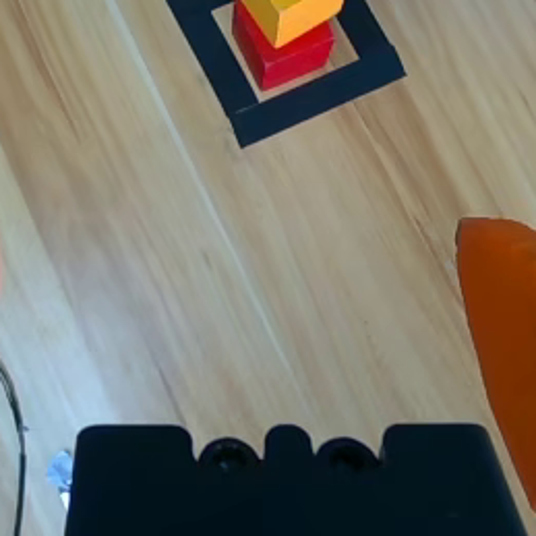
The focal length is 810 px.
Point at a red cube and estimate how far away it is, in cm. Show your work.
Pixel: (276, 67)
Edge pixels: (236, 42), (324, 64)
Size in the image = √((324 - 236)² + (64 - 42)²) = 91 px
Real size ≈ 5.0 cm
Depth = focal length × real size / size in the image = 810 × 5.0 / 91 = 44.5 cm
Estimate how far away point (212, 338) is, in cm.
42.6
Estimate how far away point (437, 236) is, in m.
0.435
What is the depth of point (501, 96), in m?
0.451
